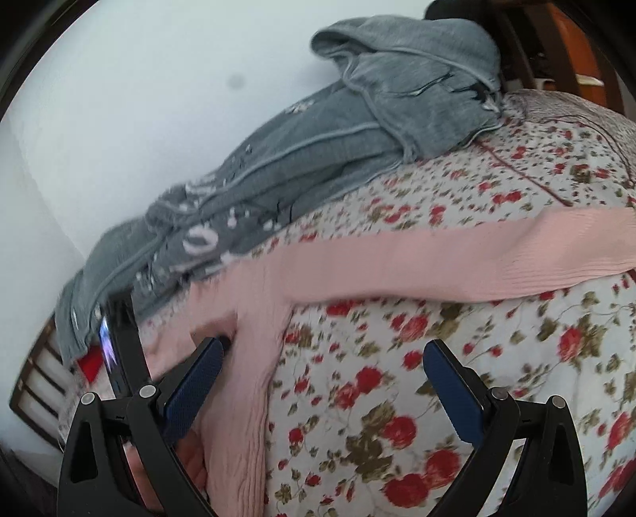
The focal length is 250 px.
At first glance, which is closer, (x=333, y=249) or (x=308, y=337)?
(x=308, y=337)

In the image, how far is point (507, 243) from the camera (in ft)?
0.52

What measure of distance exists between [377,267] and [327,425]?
0.504 feet

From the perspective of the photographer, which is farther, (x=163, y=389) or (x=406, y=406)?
(x=406, y=406)

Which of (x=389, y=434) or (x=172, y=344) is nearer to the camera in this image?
(x=389, y=434)

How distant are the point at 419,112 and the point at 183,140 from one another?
0.73m

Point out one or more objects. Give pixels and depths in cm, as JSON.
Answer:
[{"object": "outstretched sleeve", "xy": [457, 254], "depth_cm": 18.6}]

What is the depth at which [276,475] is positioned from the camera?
0.12 meters

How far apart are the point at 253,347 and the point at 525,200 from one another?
1.057ft

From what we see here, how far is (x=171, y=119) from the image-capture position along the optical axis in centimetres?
59.5

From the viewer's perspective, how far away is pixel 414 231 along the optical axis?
0.807 feet

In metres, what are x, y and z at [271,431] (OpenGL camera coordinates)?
(-0.038, -0.119, -0.152)

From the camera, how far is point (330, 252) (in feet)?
1.02

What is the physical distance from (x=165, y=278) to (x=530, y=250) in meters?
0.69

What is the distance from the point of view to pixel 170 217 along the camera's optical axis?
0.52 m

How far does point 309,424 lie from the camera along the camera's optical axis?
5.55 inches

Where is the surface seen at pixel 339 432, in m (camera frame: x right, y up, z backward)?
(0.010, -0.098, -0.126)

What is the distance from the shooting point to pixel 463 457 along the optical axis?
3.06 inches
